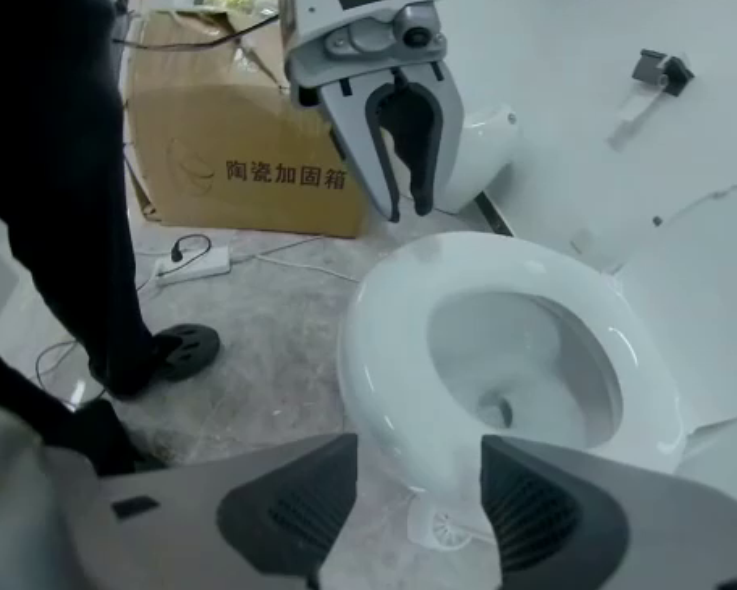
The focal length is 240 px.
(1) Find the distance between the spot at pixel (471, 152) and the camera. (in inches) Answer in JSON.
Solution: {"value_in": 40.9}
(2) For this image, determine the depth of the spot at pixel (340, 249). (in inches) Answer in JSON.
Solution: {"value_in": 35.6}
(3) What's the depth to the spot at pixel (270, 314) (inches)? Answer in JSON.
Solution: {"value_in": 26.7}
(4) The spot at pixel (616, 348) or the spot at pixel (285, 442), which one's closer? Answer in JSON.
Solution: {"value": "spot at pixel (616, 348)"}
(5) How far does the camera sit from the spot at pixel (551, 455) (inches)? Answer in JSON.
Solution: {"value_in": 2.2}
